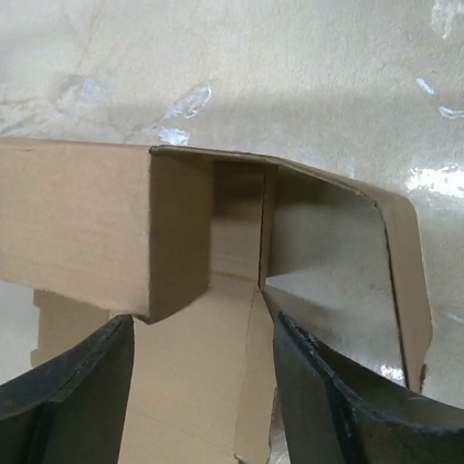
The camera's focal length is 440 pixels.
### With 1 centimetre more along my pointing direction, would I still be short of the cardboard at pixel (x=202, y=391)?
Yes.

